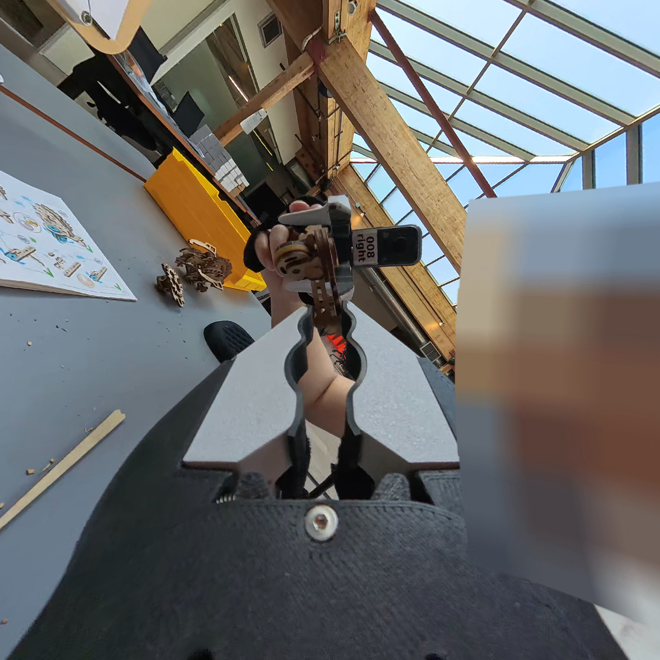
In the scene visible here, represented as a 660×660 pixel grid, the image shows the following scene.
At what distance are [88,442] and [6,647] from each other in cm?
8.6

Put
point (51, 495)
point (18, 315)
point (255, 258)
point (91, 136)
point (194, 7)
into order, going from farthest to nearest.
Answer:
point (194, 7)
point (91, 136)
point (255, 258)
point (18, 315)
point (51, 495)

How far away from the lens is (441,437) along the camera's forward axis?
69mm

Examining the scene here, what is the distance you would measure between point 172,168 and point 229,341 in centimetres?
42.4

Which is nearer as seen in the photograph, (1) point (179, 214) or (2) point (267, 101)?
(1) point (179, 214)

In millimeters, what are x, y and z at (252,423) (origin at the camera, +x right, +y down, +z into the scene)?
(-20, 25, 73)

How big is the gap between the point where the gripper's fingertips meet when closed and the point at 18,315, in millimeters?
207

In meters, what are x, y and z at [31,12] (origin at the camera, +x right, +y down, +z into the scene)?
(-3.225, -3.436, 2.994)

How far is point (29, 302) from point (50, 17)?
5293 millimetres

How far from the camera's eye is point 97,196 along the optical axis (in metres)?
0.38

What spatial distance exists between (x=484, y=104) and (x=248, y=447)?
6409 millimetres

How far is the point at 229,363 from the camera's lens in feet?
0.31

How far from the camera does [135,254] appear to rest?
0.37 meters

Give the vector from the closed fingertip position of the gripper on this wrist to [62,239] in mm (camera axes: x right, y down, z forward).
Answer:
(-254, -71, 110)

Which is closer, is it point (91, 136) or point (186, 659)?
point (186, 659)

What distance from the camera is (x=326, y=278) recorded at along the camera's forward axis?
0.474ft

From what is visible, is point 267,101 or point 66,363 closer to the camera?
point 66,363

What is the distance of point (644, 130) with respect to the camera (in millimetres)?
3711

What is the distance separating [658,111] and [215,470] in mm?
6007

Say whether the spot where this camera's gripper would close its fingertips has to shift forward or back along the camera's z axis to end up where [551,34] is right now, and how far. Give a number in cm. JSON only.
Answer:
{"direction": "forward", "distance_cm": 331.1}

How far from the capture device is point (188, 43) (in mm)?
4047

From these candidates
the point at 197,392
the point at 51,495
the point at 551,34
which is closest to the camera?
the point at 197,392

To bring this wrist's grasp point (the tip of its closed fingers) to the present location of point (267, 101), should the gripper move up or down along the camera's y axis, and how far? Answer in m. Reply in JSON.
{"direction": "up", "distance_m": 3.394}

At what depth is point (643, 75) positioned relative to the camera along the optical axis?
333.3 centimetres

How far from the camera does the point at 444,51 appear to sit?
4202 mm

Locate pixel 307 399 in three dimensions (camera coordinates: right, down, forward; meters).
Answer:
(-0.038, 0.119, 0.470)

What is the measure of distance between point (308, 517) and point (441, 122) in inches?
217.82
